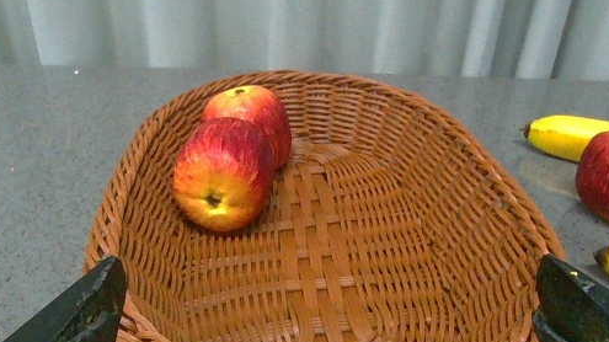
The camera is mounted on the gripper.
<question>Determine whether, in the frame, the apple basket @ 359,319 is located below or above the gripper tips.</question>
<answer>The apple basket @ 359,319 appears below the gripper tips in the frame.</answer>
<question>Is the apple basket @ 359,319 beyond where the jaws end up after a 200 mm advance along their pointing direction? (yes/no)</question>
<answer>No</answer>
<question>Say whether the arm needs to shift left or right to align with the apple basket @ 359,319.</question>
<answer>From what I can see, right.</answer>
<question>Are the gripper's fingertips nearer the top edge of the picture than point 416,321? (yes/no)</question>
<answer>Yes.</answer>
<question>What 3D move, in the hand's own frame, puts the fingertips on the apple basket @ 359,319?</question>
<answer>You'd move 35 mm to the right, 139 mm down and 111 mm forward.</answer>
